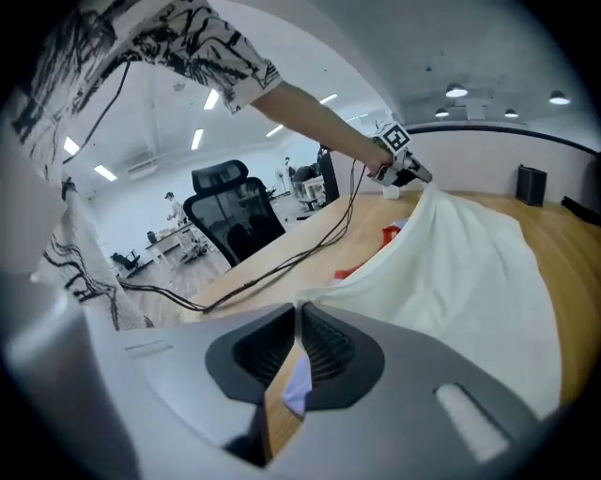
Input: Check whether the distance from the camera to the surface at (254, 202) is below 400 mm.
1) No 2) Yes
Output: 1
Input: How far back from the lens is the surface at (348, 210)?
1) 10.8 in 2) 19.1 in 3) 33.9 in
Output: 2
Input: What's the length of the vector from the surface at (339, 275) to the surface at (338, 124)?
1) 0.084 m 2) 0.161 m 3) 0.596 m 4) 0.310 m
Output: 4
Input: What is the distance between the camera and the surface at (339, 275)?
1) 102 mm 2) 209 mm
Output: 2
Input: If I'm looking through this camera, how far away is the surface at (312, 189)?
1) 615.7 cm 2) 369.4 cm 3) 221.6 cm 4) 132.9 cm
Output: 3
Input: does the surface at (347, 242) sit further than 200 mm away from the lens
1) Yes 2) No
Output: 1
